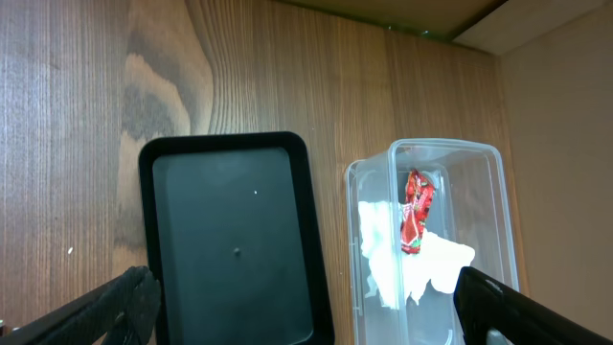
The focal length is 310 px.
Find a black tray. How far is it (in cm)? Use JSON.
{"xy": [230, 230], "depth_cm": 37.3}
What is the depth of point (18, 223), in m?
0.300
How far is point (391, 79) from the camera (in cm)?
50.3
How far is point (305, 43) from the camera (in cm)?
45.2
